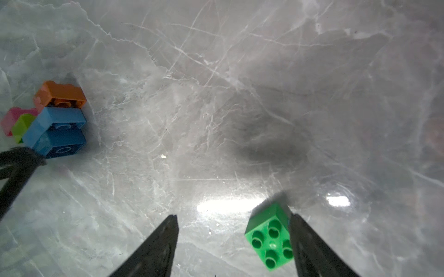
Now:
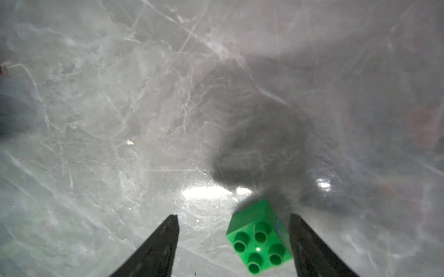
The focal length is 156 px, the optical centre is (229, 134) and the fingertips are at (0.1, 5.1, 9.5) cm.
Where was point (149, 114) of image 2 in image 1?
[180, 134]
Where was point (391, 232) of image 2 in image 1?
[392, 235]
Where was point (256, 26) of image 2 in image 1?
[264, 65]
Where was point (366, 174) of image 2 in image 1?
[363, 181]
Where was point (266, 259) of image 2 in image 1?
[280, 255]
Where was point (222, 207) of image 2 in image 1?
[239, 212]
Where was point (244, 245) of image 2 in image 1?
[260, 242]
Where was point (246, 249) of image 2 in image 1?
[262, 246]
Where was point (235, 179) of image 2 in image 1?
[250, 187]
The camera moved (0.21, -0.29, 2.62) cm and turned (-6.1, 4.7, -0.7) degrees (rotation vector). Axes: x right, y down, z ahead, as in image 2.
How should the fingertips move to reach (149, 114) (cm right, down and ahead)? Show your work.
Same point in image 1: (180, 134)
Lens distortion: small
Corrected for the turn = (180, 134) rotated by (6.1, -4.7, 0.7) degrees = (165, 116)
Shift in x = 165 - 149 = 16 px
Pixels from centre = 165 - 229 = -64 px
Depth = (focal length * move right - pixels from centre * move ahead) / shift = (156 * 0.21 - (-64) * 2.62) / 16 = (32.76 - (-167.68)) / 16 = 200.44 / 16 = 12.5 cm
Right of the camera = (x - centre x) * depth / focal length = (149 - 229) * 12.5 / 156 = -6.4 cm
Down from the camera = (y - centre y) * depth / focal length = (114 - 134) * 12.5 / 156 = -1.6 cm
From the fingertips = (right, down, depth) - fingertips = (-6.4, -1.6, 12.5) - (0.1, 5.1, 9.5) = (-6.5, -6.7, 3.0) cm
Would the fingertips close on that exact spot? no
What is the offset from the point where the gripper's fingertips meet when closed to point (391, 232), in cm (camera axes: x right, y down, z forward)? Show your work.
Same point in image 1: (392, 235)
Lens distortion: small
Corrected for the turn = (392, 235) rotated by (6.1, -4.7, 0.7) degrees = (358, 208)
Shift in x = 358 - 391 = -33 px
Pixels from centre = 358 - 229 = 129 px
Depth = (focal length * move right - pixels from centre * move ahead) / shift = (156 * 0.21 - 129 * 2.62) / (-33) = (32.76 - 337.98) / (-33) = -305.22 / (-33) = 9.2 cm
Right of the camera ~ 9.6 cm
Down from the camera ~ 5.5 cm
From the fingertips = (right, down, depth) - fingertips = (9.6, 5.5, 9.2) - (0.1, 5.1, 9.5) = (9.5, 0.4, -0.3) cm
Would the fingertips close on that exact spot? no
